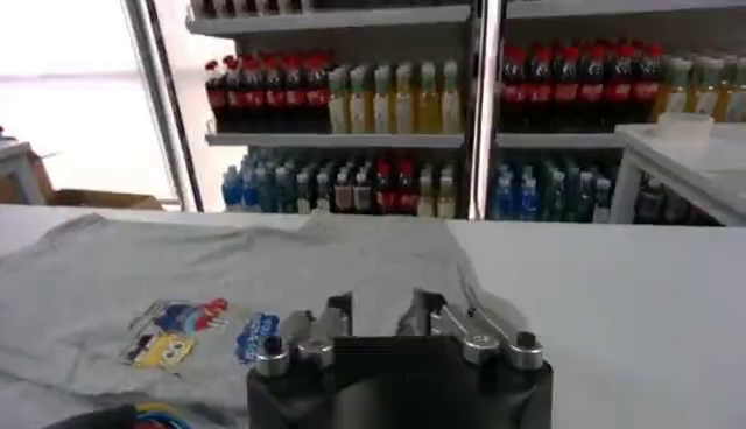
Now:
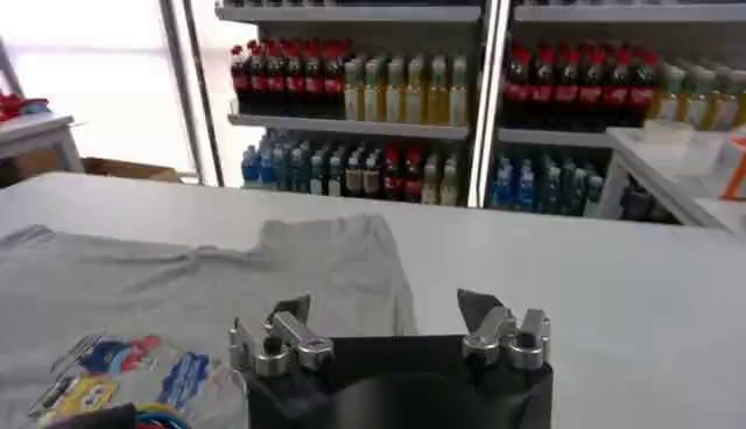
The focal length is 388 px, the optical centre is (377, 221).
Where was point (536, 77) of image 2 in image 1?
[533, 77]
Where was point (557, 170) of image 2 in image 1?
[561, 175]
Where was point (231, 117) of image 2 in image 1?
[209, 136]
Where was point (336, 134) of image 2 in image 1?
[322, 149]
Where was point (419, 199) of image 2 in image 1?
[414, 214]
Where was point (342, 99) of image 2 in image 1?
[326, 111]
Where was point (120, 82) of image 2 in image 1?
[94, 108]
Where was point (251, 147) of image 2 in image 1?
[232, 168]
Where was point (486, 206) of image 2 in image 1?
[488, 218]
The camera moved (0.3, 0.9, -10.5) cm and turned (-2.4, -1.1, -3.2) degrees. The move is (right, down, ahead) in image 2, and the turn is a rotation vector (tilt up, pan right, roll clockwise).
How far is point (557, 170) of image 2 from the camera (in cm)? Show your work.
In image 1: (561, 175)
Lens distortion: small
Without the rotation = (561, 175) rotated by (2.4, 1.1, 3.2) degrees = (574, 169)
Shift in x = 574 - 557 = 17 px
Pixels from centre = 574 - 377 = 197 px
Depth = (focal length × move right - pixels from centre × move ahead) / shift = (388 × 0.3 - 197 × (-10.5)) / 17 = (116.4 - (-2068.5)) / 17 = 2184.9 / 17 = 128.5 cm
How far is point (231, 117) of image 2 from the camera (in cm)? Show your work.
In image 1: (209, 136)
Lens distortion: small
Without the rotation = (209, 136) rotated by (2.4, 1.1, 3.2) degrees = (222, 110)
Shift in x = 222 - 231 = -9 px, too small to triangulate
Depth ≈ 144.7 cm
